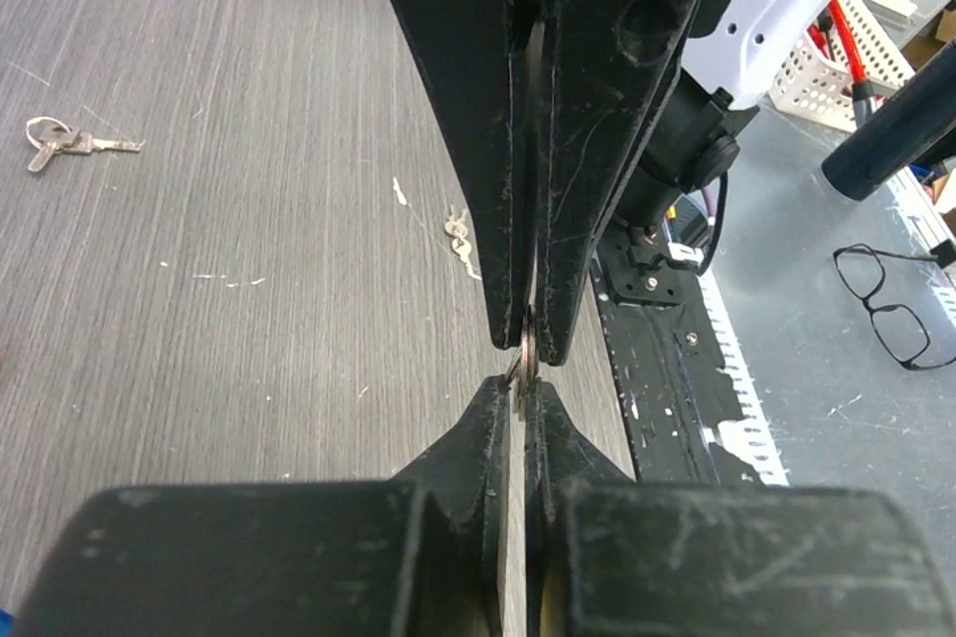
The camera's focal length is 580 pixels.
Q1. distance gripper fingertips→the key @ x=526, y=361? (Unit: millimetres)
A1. 17 millimetres

